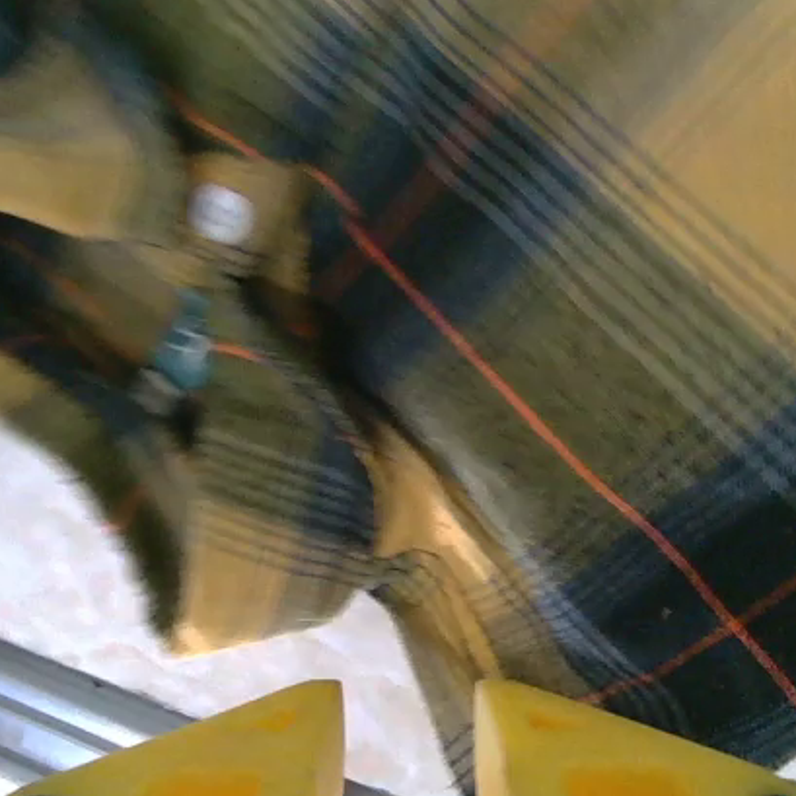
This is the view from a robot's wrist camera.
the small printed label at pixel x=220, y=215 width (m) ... 0.015
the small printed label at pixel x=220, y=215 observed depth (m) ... 0.170
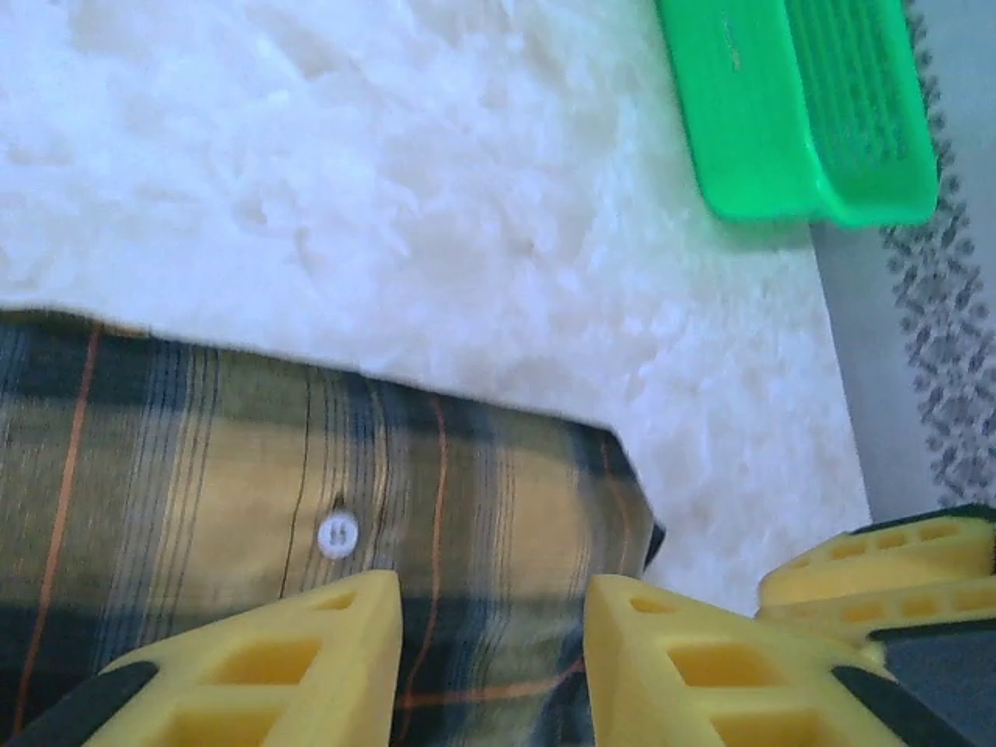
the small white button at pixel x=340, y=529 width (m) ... 0.012
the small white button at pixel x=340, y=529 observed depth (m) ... 0.195
